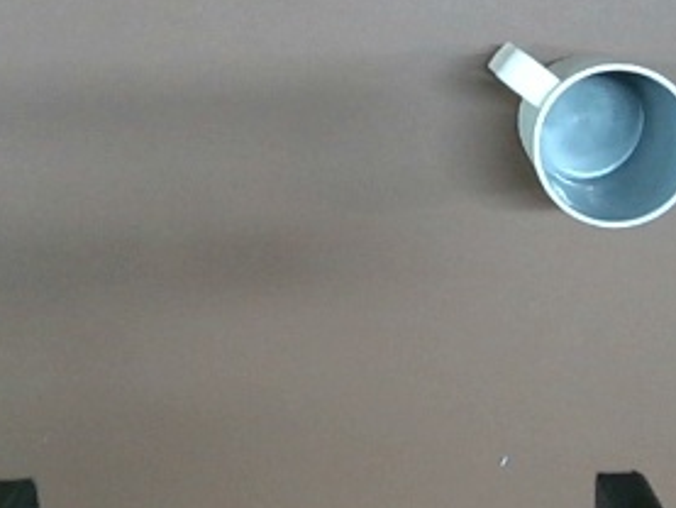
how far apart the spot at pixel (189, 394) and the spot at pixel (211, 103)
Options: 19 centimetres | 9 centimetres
19 centimetres

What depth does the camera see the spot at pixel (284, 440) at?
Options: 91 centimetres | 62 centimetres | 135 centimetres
62 centimetres

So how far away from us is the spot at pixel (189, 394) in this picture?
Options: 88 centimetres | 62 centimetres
62 centimetres

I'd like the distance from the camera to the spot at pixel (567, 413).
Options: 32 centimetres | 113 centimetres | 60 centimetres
60 centimetres

